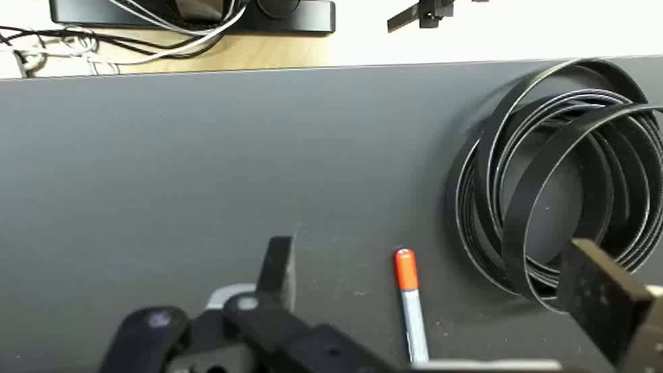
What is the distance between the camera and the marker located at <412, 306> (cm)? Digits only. 48.5
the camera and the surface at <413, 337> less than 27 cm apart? No
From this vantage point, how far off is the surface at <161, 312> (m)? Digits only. 0.108
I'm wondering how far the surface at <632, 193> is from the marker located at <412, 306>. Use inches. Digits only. 9.7
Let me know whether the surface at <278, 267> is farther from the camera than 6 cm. Yes
